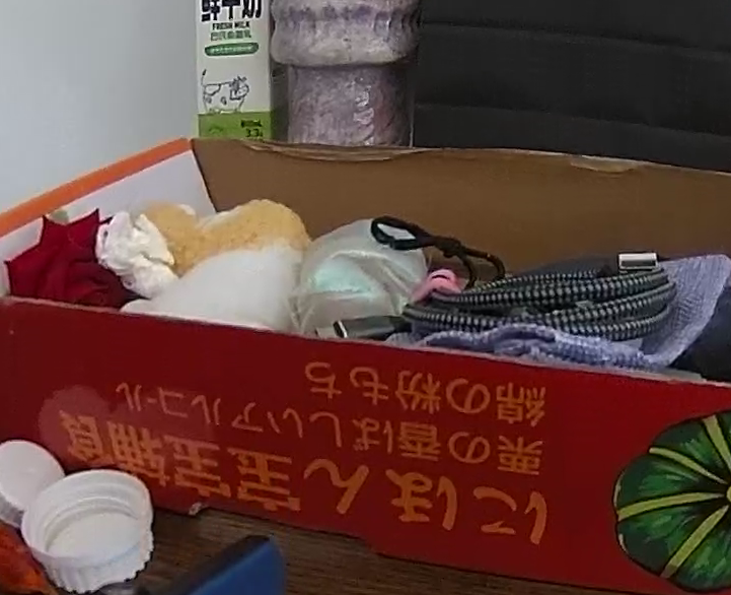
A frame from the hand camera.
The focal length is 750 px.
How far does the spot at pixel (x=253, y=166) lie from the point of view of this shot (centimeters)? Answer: I'd estimate 42.6 centimeters.
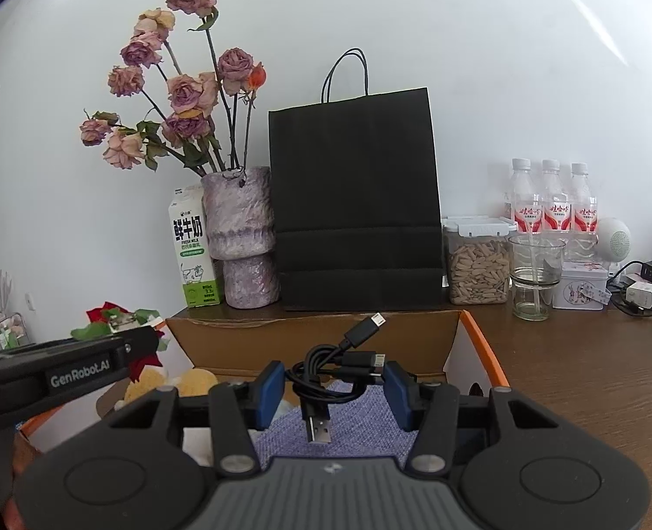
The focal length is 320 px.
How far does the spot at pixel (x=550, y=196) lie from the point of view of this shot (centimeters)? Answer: I'd estimate 44.3 centimeters.
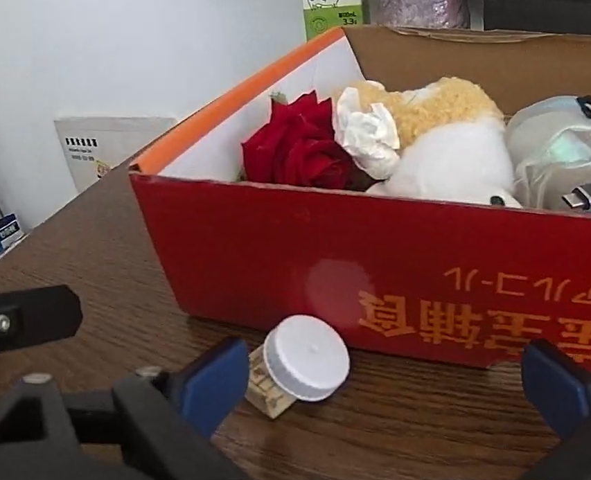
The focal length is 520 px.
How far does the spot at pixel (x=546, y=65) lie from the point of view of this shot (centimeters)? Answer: I'd estimate 29.6 centimeters.
